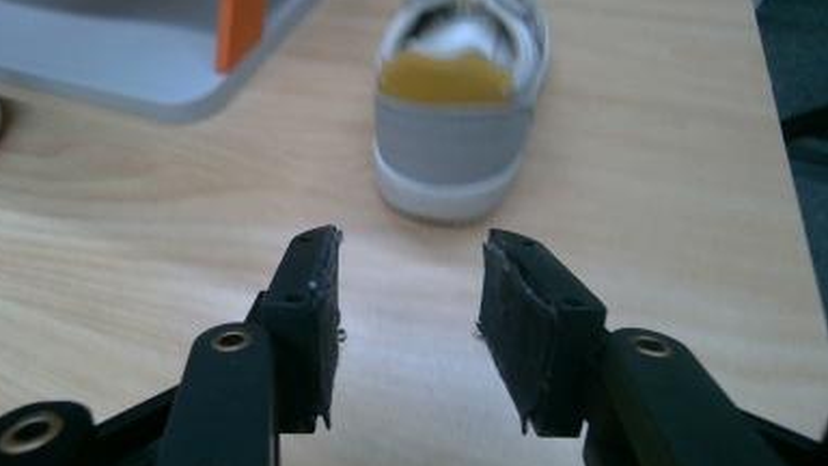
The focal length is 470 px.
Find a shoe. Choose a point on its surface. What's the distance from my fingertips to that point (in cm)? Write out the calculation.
Where the fingertips would meet: at (409, 277), depth ≈ 11.2 cm
Shoe: at (466, 48), depth ≈ 15.7 cm
Ahead = object depth − fingertip depth = 15.7 − 11.2 = 4.5 cm
Right of the fingertips ≈ 2.3 cm
Down from the fingertips ≈ -7.4 cm
Total distance = √(ahead² + right² + down²) = √(4.5² + 2.3² + (-7.4)²) = 9.0 cm
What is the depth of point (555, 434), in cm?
8.0
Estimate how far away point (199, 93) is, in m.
0.237
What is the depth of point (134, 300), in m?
0.180
